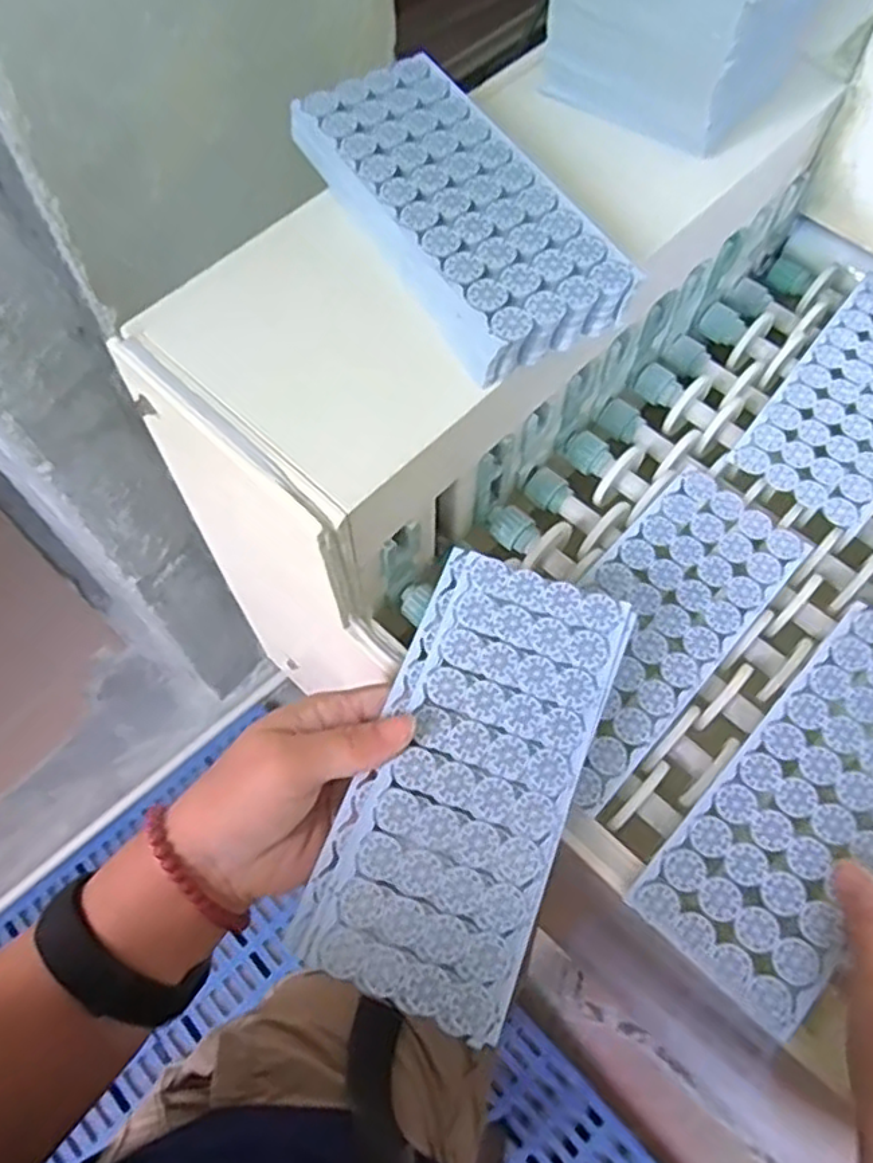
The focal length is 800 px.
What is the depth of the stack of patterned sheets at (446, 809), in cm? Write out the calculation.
Edge pixels: (534, 573), (389, 1004)
Physical size ≈ 19.9 cm
Size in pixels = √((534 - 389)² + (1004 - 573)²) = 455 px
Distance from the camera = focal length · physical size / size in pixels = 800 · 19.9 / 455 = 35.0 cm
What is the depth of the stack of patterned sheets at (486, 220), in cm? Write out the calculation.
Edge pixels: (365, 75), (571, 346)
Physical size ≈ 16.6 cm
Size in pixels = √((571 - 365)² + (346 - 75)²) = 340 px
Distance from the camera = focal length · physical size / size in pixels = 800 · 16.6 / 340 = 39.1 cm
